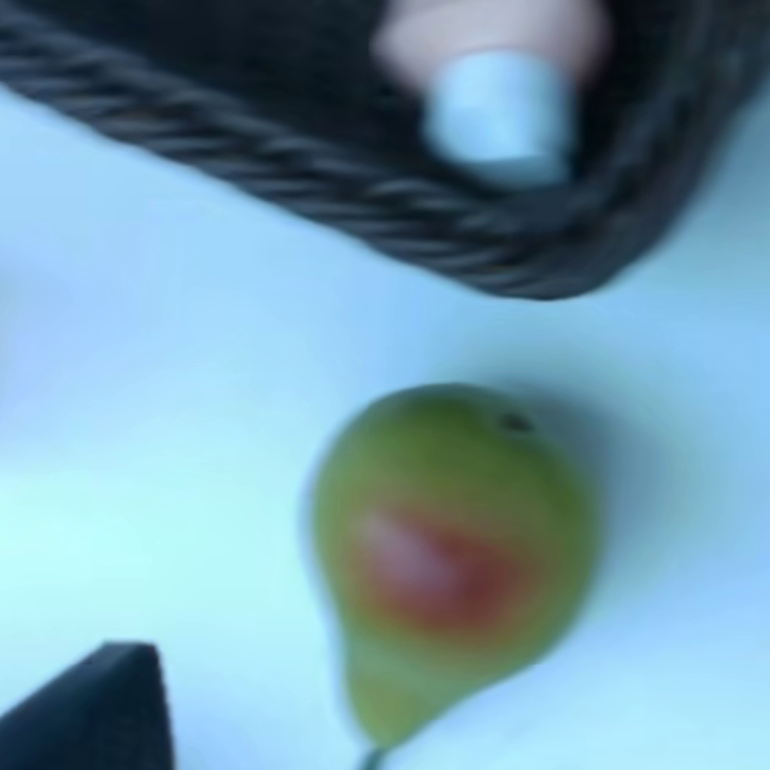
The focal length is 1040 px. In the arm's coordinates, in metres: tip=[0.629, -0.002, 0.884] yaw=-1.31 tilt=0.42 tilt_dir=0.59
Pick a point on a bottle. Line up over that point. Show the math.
Bottle: at (497, 68)
Where the gripper would land: (637, 538)
Offset right in the picture ≈ -0.024 m
Offset up in the picture ≈ 0.103 m
Picture right, in the arm's axes = (cos(yaw), sin(yaw)) = (cos(-1.31), sin(-1.31)) = (0.258, -0.966)
Picture up, in the arm's axes = (-sin(yaw), cos(yaw)) = (0.966, 0.258)
Move = offset right * picture right + offset up * picture up = -0.024 * (0.258, -0.966) + 0.103 * (0.966, 0.258) = (0.093, 0.050) m
Goal = tip + move = (0.629, -0.002) + (0.093, 0.050) = (0.722, 0.048) m
Distance to move = sqrt(0.093^2 + 0.050^2) = 0.106 m
Lined up before moving (within 0.02 m)? 0.106 >= 0.02, so no
